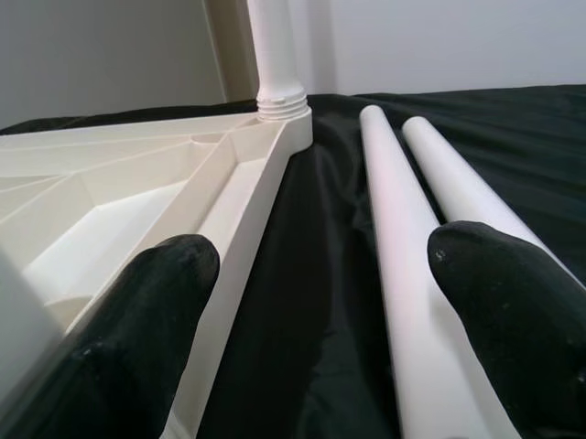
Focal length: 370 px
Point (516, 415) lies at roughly 7 cm from the camera.
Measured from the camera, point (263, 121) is 36 cm away.
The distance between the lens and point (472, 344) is 8 cm.
